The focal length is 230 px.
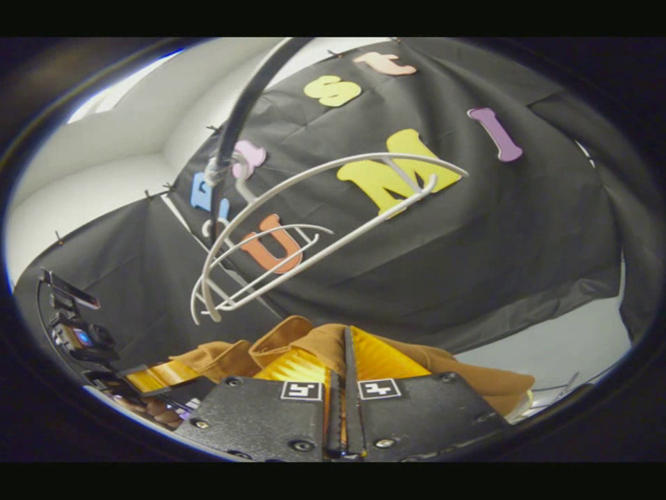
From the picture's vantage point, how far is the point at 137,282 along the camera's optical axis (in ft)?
3.15

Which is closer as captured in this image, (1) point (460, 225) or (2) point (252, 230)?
(1) point (460, 225)

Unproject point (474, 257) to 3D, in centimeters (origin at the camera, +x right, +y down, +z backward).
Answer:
(62.8, 2.0, -87.4)

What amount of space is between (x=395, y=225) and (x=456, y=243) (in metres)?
0.29

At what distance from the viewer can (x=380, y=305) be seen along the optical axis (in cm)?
118.9

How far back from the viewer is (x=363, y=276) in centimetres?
113.6

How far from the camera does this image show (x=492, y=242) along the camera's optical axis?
0.81 meters

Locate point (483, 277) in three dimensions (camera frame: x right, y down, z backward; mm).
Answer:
(710, 125, -898)

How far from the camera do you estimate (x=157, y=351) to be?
88.8 cm

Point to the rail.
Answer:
[243,104]

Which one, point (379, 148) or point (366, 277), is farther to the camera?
point (366, 277)

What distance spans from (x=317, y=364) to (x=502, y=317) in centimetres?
140.9

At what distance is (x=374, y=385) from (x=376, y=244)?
979 mm

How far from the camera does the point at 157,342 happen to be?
914mm

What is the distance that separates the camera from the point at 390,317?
3.946 ft

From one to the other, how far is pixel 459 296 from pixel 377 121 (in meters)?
0.98

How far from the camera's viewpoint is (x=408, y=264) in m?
1.01

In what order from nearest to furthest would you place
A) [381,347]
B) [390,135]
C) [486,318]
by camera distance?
[381,347], [390,135], [486,318]
